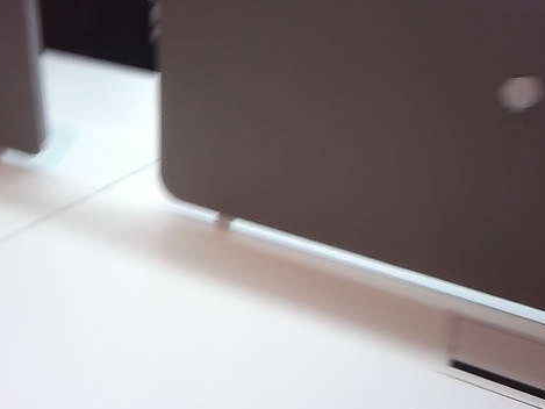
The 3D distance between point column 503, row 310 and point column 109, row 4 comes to 2.09 metres.
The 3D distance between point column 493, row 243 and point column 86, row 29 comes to 2.10 metres.
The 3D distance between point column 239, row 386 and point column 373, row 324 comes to 0.18 metres.
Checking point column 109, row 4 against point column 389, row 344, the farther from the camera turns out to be point column 109, row 4.
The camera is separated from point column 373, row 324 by 0.57 metres.
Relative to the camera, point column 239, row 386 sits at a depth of 0.46 metres.
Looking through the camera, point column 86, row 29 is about 2.26 metres away.
